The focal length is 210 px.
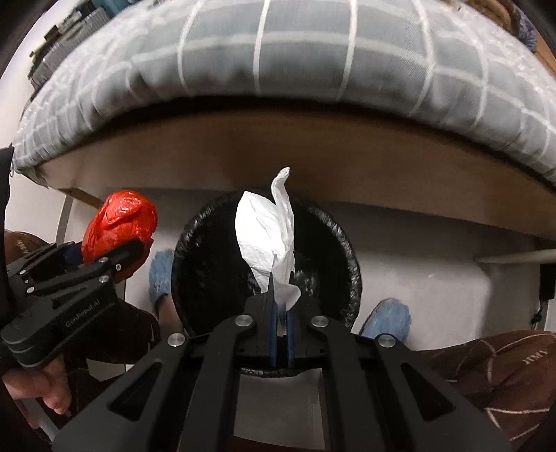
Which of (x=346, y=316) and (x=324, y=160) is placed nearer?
(x=324, y=160)

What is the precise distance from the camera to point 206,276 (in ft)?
1.163

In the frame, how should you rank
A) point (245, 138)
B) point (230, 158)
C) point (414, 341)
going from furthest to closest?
point (414, 341) > point (230, 158) > point (245, 138)

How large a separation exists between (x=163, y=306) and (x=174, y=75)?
1.870 ft

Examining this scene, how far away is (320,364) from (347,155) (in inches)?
7.19

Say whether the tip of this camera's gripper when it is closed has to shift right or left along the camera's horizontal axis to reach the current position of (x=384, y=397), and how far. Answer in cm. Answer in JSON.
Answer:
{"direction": "right", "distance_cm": 3.1}

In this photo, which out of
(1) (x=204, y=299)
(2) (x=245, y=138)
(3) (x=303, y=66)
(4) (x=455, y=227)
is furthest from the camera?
(4) (x=455, y=227)

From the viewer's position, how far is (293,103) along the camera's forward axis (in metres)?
0.154

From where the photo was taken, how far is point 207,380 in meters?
0.047

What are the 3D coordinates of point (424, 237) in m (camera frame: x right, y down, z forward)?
(0.398, 0.033, 0.511)

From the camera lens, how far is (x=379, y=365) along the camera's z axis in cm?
5.6

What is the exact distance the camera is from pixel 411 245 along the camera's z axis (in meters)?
0.511

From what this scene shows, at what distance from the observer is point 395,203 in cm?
27.4

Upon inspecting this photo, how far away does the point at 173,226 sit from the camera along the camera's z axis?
605 millimetres

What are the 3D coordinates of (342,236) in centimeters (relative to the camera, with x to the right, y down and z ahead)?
(7.8, 1.3, 27.6)

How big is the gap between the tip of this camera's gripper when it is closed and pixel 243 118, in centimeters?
13.8

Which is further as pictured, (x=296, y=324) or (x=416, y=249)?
(x=416, y=249)

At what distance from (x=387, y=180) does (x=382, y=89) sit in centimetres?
14.6

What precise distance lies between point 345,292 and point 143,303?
0.625 metres

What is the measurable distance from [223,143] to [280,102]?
0.251ft

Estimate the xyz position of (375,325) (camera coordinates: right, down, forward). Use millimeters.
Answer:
(217, 233, 435)

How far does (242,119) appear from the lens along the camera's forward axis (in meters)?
0.165

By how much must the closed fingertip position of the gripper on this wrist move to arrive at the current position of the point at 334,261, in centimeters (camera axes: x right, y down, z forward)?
(7.9, 1.8, 19.4)

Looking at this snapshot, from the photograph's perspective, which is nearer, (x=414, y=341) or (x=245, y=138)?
(x=245, y=138)

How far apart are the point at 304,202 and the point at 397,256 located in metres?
0.373

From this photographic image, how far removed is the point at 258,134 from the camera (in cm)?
18.3

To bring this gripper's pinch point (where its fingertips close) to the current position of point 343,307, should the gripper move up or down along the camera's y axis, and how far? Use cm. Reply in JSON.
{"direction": "down", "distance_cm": 7.5}
